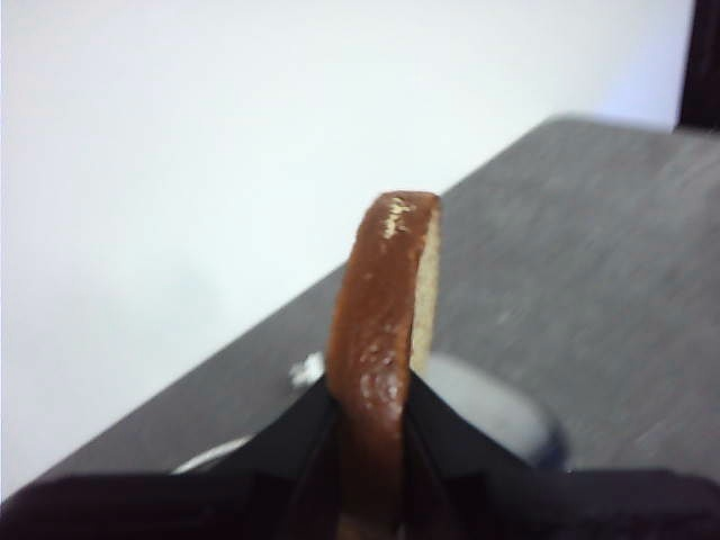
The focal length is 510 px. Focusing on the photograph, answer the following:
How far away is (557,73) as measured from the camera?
1065mm

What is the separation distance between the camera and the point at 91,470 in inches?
24.04

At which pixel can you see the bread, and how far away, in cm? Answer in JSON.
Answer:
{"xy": [384, 325], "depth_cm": 9.9}

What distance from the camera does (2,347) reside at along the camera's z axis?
0.538 meters

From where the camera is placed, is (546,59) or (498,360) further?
(546,59)

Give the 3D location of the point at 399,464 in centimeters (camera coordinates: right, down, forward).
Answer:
(0.6, 3.9, 10.2)

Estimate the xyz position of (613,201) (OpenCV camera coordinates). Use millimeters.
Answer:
(388, -109, 812)

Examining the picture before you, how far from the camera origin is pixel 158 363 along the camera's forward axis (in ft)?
2.205

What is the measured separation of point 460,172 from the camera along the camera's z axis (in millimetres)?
967

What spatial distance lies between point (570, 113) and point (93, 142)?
956 mm

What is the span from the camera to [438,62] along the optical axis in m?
0.823

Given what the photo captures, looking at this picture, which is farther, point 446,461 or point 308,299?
point 308,299

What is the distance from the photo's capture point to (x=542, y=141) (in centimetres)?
102.5

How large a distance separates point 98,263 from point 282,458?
570 mm

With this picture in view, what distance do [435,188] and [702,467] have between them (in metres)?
0.604

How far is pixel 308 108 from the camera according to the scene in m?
0.688

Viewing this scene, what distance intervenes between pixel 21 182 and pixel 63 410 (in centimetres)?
27.3

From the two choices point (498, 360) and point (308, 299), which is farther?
point (308, 299)
